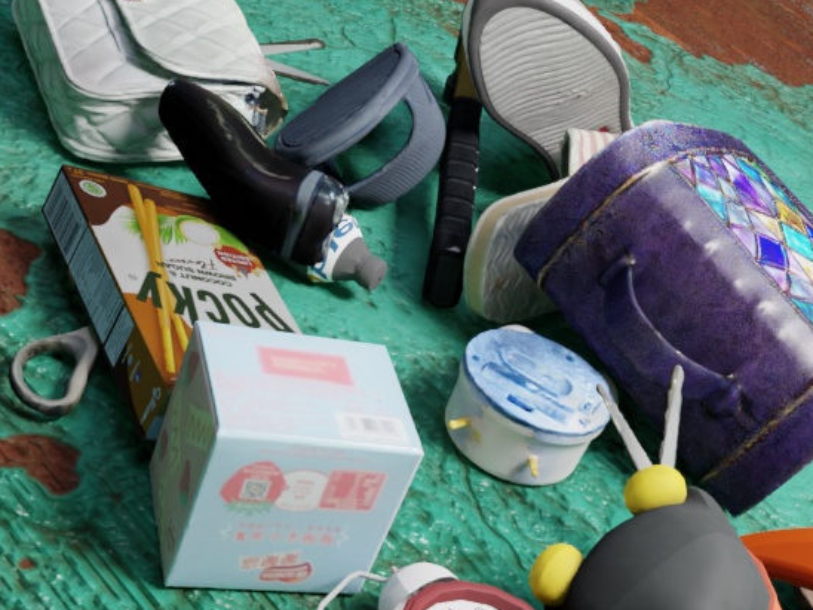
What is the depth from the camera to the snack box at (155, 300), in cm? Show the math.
Edge pixels: (57, 174), (298, 330)
Real size across the view: about 15.1 cm
Size in pixels = sqrt((298 - 57)^2 + (330 - 174)^2) = 287 px
Focal length: about 1360 px
Depth = focal length * real size / size in pixels = 1360 * 15.1 / 287 = 71.6 cm
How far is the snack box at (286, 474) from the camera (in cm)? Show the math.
Edge pixels: (151, 456), (422, 456)
Real size across the view: about 12.2 cm
Size in pixels = 422 - 151 = 271 px
Depth = focal length * real size / size in pixels = 1360 * 12.2 / 271 = 61.2 cm
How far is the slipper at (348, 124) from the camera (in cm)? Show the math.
Edge pixels: (282, 155), (411, 51)
Real size across the view: about 11.1 cm
Size in pixels = sqrt((411 - 282)^2 + (155 - 51)^2) = 166 px
Depth = focal length * real size / size in pixels = 1360 * 11.1 / 166 = 90.9 cm
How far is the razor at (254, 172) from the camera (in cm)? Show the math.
Edge pixels: (158, 106), (332, 231)
Real size across the view: about 12.4 cm
Size in pixels = sqrt((332 - 158)^2 + (231 - 106)^2) = 214 px
Depth = focal length * real size / size in pixels = 1360 * 12.4 / 214 = 78.8 cm
